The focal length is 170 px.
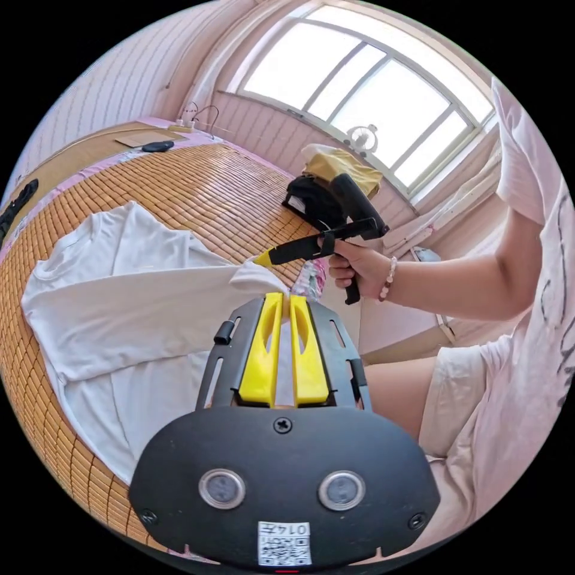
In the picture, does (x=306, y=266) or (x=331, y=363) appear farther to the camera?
(x=306, y=266)

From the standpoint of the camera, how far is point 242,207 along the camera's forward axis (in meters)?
0.542

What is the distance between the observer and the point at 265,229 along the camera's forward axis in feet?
1.761

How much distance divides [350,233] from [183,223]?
0.422m

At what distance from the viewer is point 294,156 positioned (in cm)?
134.3

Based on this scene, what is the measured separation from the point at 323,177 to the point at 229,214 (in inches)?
15.21

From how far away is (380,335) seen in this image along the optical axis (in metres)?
1.161

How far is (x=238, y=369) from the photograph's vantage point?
2.69 inches

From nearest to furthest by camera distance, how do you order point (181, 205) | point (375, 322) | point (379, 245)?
point (181, 205) → point (375, 322) → point (379, 245)

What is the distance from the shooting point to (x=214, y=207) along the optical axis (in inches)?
18.72

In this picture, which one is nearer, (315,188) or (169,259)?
(169,259)

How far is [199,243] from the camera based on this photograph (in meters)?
0.352

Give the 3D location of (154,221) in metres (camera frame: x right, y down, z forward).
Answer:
(-0.337, -0.180, 0.322)

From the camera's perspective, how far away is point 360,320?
1507 millimetres

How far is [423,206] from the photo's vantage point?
4.084ft

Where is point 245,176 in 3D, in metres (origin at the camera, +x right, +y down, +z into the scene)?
(-0.213, -0.573, 0.699)

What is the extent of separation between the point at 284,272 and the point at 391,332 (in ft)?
3.349

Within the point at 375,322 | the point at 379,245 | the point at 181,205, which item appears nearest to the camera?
the point at 181,205

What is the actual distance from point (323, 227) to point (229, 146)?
94.1 cm

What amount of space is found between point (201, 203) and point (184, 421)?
0.585m

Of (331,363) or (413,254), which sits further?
(413,254)

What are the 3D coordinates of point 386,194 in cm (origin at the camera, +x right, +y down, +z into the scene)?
(97.5, -98.0, 135.7)

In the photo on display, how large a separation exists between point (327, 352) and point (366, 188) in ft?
2.381
